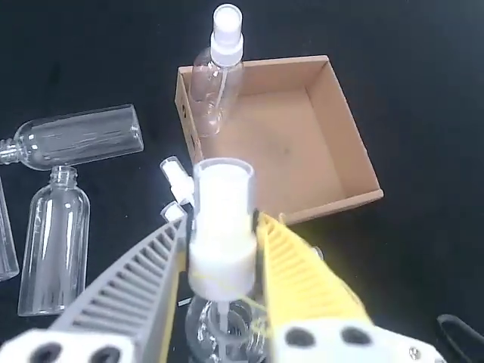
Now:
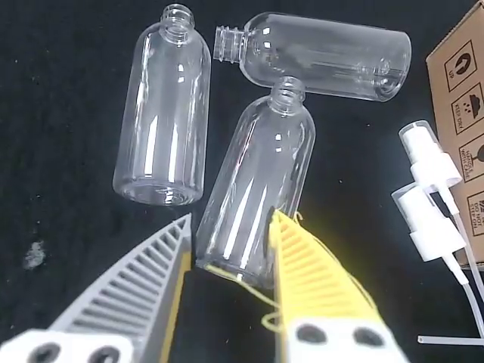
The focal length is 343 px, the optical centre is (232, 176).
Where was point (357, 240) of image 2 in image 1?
hidden
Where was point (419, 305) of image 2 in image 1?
hidden
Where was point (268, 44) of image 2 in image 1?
[35, 146]
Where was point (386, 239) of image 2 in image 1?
hidden
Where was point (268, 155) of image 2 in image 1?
[57, 228]
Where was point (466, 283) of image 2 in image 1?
hidden
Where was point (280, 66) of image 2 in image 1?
[54, 156]
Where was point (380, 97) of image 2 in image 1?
[136, 150]
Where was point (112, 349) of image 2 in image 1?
on the gripper
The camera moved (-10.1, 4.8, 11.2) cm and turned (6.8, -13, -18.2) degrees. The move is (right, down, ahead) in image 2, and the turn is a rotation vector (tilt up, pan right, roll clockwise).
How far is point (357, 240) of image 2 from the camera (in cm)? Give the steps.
In image 1: hidden, so can't triangulate
Depth ≈ 19.2 cm
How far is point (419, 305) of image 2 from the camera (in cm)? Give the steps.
In image 1: hidden, so can't triangulate
Depth ≈ 18.3 cm
